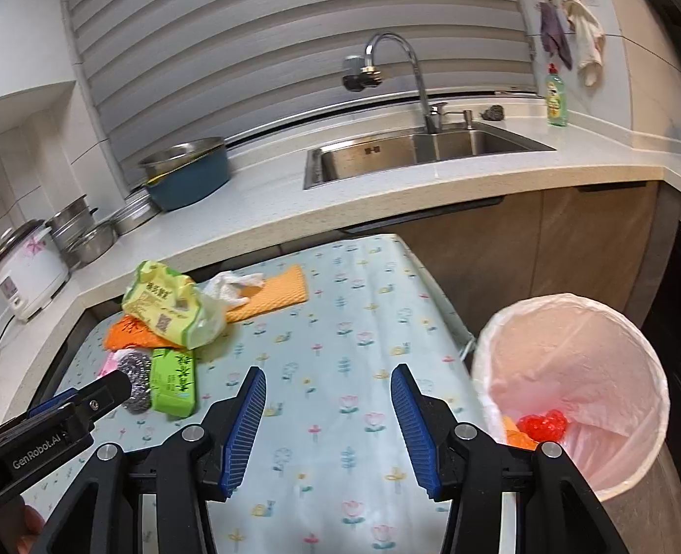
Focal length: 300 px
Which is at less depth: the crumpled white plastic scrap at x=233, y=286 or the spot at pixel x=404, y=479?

the spot at pixel x=404, y=479

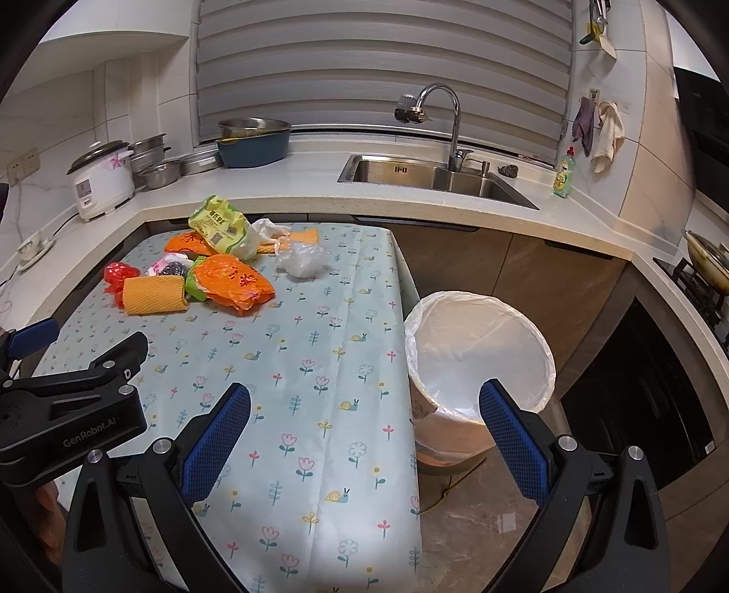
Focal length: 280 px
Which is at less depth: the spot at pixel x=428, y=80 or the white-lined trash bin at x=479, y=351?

the white-lined trash bin at x=479, y=351

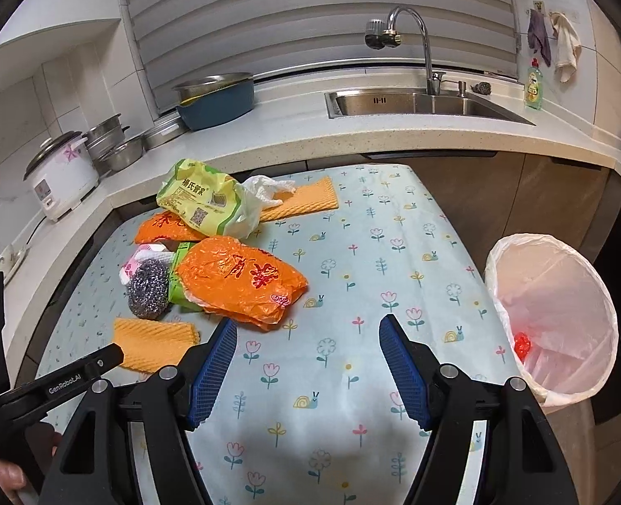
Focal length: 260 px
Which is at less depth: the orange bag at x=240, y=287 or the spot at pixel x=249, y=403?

the spot at pixel x=249, y=403

